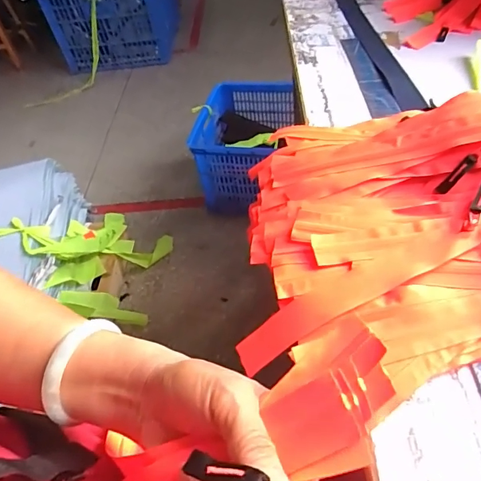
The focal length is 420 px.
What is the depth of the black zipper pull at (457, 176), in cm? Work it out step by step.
Edge pixels: (437, 194), (476, 155)
Actual span: about 5.5 cm
Apparent span = sqrt((476 - 437)^2 + (194 - 155)^2) = 55 px
Depth = focal length * actual span / apparent span = 420 * 5.5 / 55 = 42.0 cm
